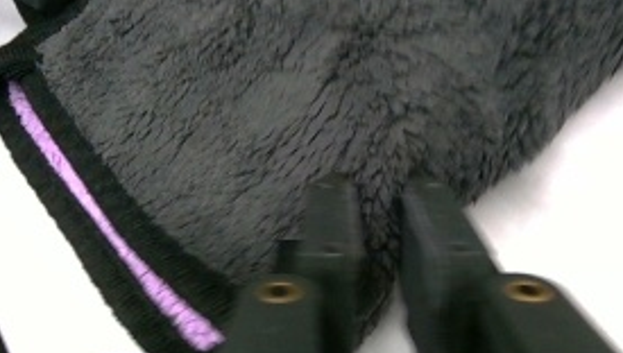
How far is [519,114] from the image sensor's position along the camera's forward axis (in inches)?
4.10

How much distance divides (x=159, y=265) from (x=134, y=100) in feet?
0.201

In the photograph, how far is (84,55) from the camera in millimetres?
174

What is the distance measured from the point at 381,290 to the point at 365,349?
0.041ft

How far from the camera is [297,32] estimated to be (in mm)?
159

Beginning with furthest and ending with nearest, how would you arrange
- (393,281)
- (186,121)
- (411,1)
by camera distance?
(186,121) > (411,1) > (393,281)

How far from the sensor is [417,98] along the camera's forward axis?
0.395ft

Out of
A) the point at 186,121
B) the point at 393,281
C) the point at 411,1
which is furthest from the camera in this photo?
the point at 186,121

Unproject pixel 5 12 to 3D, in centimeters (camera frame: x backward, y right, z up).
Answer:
(-20.6, -12.5, 6.7)

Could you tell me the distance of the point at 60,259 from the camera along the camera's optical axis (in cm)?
15.7

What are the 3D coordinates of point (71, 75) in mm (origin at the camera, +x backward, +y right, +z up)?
(-174, -83, 35)

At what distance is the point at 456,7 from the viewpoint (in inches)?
4.99

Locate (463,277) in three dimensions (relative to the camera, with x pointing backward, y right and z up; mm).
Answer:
(-69, 22, -14)

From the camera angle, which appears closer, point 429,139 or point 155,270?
point 429,139

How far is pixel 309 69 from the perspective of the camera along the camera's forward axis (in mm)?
149

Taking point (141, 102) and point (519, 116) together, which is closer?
point (519, 116)

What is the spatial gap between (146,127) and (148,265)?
1.92 inches

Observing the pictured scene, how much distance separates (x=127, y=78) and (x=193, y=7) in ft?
0.110

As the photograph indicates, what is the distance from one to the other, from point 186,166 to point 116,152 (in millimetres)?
28

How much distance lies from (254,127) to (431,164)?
2.32 inches

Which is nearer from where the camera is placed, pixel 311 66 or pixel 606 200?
pixel 606 200

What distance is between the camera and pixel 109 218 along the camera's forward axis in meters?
0.154

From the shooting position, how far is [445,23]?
0.127 m
